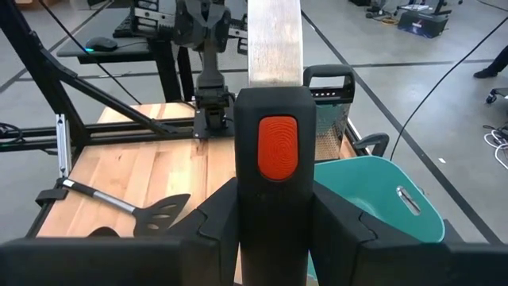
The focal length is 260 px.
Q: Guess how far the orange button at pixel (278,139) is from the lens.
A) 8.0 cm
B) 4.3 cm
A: A
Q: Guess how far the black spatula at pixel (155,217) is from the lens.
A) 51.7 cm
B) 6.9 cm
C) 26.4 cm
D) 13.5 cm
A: A
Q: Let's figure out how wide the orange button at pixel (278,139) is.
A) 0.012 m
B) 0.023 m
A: A
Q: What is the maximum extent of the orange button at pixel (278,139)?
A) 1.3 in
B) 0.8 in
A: B
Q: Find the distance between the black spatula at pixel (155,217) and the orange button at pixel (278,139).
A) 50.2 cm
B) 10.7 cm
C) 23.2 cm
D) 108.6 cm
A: A
